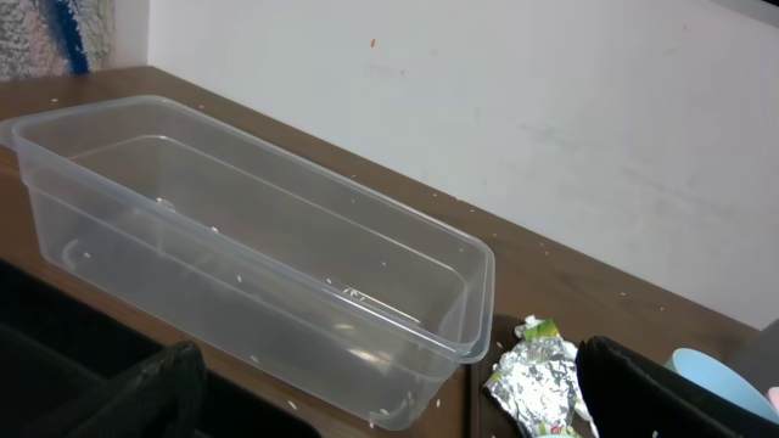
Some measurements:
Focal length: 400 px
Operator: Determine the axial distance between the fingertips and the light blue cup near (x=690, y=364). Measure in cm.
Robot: 15.4 centimetres.
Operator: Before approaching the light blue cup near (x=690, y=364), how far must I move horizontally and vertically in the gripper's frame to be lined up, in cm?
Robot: Right: 23.3 centimetres; down: 16.3 centimetres.
